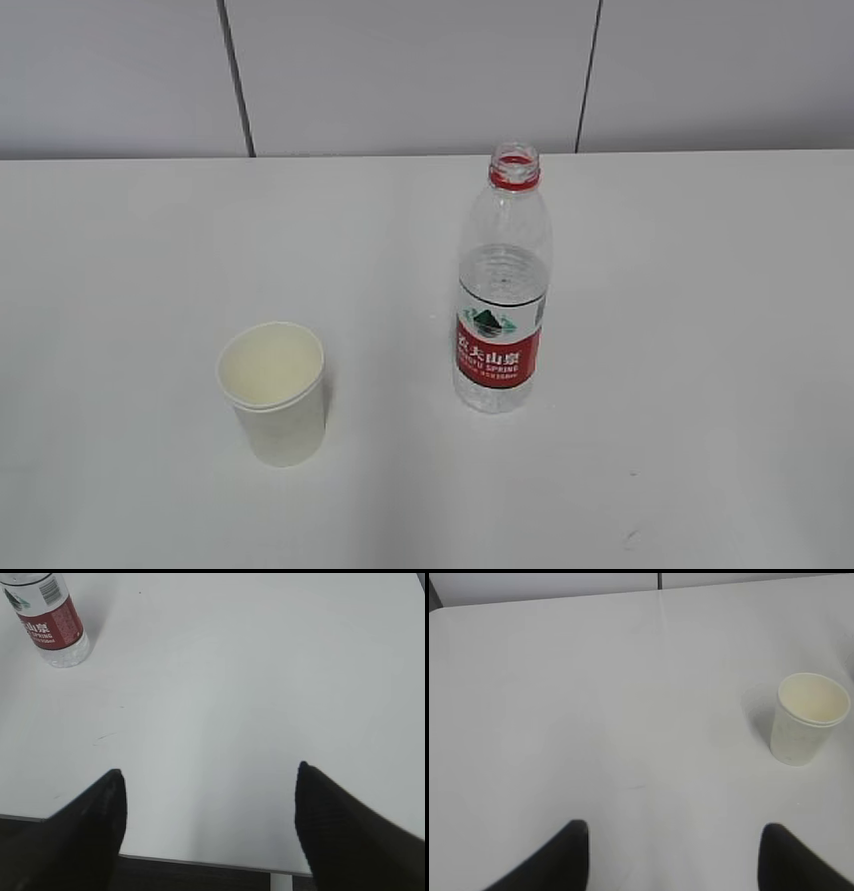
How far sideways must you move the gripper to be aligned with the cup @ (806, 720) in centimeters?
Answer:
right by 12 cm
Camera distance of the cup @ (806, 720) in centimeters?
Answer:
35 cm
